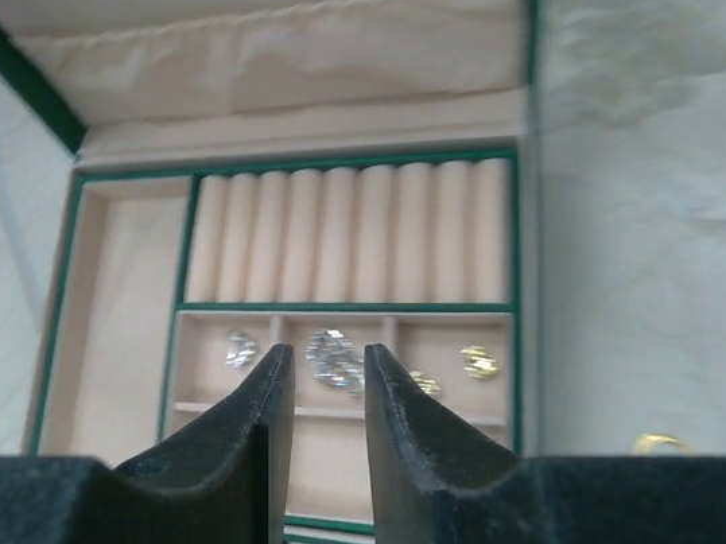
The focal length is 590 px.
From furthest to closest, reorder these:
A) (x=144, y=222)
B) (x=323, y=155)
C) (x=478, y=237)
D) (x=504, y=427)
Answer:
(x=144, y=222)
(x=323, y=155)
(x=478, y=237)
(x=504, y=427)

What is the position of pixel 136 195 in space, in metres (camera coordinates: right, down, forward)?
(-0.116, -0.039, 0.296)

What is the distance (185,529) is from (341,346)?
20.6 centimetres

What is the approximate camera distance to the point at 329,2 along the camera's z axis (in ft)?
0.733

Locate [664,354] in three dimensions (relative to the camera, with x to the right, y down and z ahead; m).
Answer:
(0.134, 0.037, 0.264)

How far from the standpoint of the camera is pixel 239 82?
0.844ft

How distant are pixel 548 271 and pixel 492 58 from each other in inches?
4.07

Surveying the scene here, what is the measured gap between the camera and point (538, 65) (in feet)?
0.778

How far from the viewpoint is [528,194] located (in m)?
0.234

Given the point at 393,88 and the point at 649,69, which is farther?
the point at 649,69

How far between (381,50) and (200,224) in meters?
0.111

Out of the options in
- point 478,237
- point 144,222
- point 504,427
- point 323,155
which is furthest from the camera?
point 144,222

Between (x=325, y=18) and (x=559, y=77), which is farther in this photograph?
(x=559, y=77)

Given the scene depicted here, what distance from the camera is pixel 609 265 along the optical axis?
0.280 meters

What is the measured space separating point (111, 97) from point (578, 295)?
240 millimetres

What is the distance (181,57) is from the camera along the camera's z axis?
0.249m

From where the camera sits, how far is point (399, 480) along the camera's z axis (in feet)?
0.268

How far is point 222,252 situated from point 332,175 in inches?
2.39

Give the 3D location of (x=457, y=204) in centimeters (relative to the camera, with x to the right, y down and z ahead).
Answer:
(3.9, -2.8, 24.7)

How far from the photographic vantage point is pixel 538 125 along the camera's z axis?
307mm

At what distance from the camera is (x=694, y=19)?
0.997ft

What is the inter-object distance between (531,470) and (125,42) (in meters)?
0.260

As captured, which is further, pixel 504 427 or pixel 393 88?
pixel 393 88
